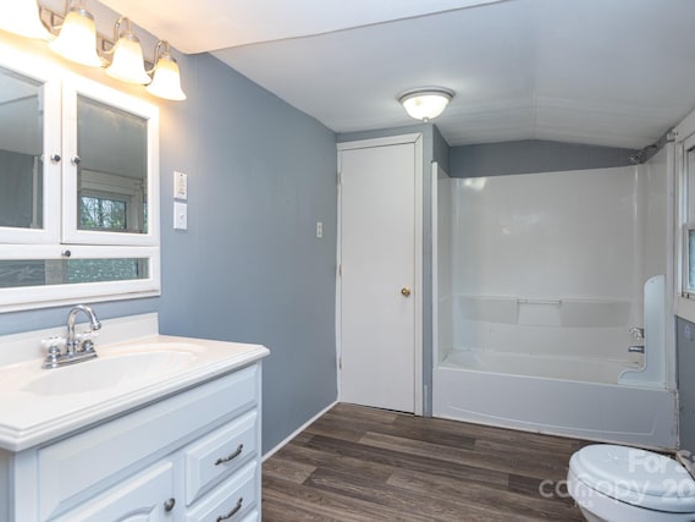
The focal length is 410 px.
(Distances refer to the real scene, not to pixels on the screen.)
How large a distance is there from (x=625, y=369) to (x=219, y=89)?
3050 millimetres

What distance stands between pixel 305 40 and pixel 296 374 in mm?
1924

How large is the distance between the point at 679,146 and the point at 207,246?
2.61m

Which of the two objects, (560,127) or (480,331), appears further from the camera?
(480,331)

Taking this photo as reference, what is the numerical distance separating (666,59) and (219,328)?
7.53ft

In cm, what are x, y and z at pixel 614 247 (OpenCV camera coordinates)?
(210, -11, 311)

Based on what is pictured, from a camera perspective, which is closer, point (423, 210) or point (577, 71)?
point (577, 71)

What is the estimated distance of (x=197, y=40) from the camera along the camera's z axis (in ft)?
5.54

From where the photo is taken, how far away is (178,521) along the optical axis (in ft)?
3.64

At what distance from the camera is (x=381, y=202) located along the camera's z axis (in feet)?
10.1

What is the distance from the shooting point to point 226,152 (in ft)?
6.78

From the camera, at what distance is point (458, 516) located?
1.83m

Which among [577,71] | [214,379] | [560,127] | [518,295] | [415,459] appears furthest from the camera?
[518,295]

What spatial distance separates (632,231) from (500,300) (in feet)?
3.68

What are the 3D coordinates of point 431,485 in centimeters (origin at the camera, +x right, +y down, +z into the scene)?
(43, 115, 207)

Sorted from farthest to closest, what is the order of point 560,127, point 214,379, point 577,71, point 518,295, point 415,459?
point 518,295
point 560,127
point 415,459
point 577,71
point 214,379

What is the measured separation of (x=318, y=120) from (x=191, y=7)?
1462 millimetres

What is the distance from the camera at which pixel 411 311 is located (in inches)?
118

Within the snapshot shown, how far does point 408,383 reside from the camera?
3.01 metres

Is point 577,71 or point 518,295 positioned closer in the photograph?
point 577,71

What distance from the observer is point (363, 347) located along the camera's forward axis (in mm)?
3154

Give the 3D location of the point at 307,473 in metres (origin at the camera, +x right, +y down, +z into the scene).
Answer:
(-0.22, 1.15, 2.21)

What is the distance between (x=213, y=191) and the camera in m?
1.99
